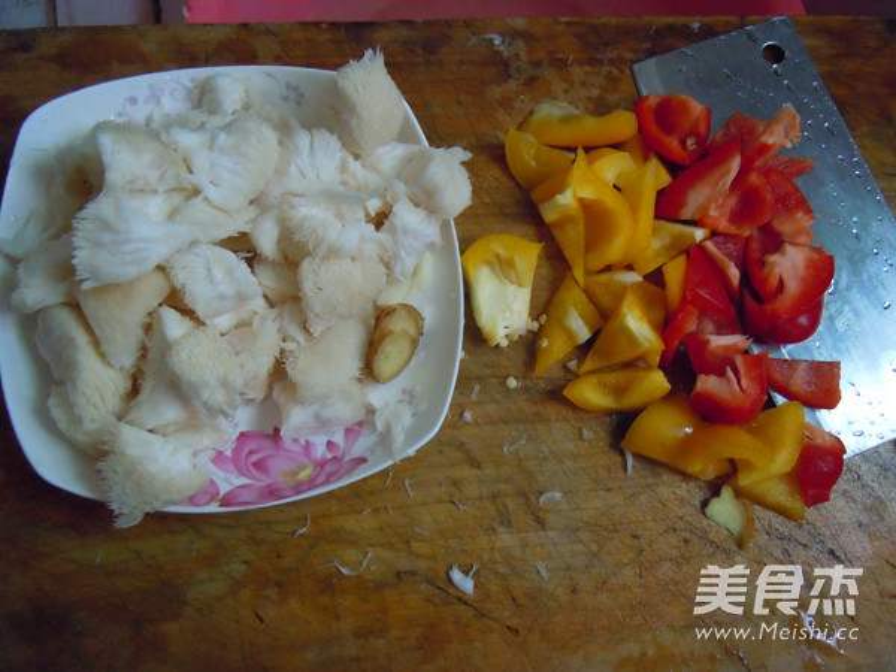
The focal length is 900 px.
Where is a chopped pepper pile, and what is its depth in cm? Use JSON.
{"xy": [686, 288], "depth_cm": 45.1}
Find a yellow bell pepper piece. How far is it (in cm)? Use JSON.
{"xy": [602, 217], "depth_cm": 45.1}
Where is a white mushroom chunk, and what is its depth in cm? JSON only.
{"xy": [79, 374], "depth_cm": 36.8}
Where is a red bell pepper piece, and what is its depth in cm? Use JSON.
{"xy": [701, 184], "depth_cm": 46.0}
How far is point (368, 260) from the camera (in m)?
0.387
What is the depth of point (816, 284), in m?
0.453
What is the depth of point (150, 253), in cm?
36.5
